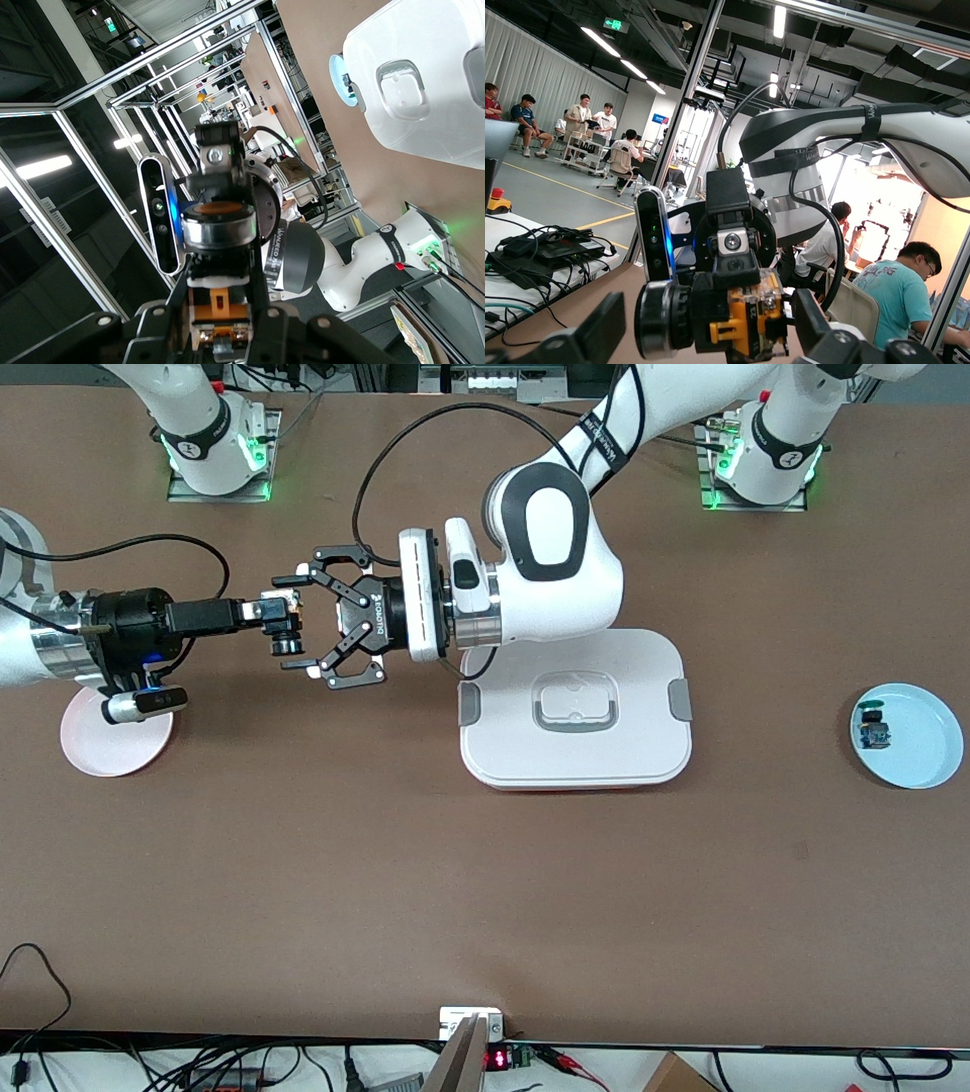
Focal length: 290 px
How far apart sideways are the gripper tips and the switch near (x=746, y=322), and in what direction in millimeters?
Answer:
19 mm to the right or so.
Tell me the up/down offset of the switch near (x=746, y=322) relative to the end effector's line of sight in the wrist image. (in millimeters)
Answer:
Go 4 mm down.
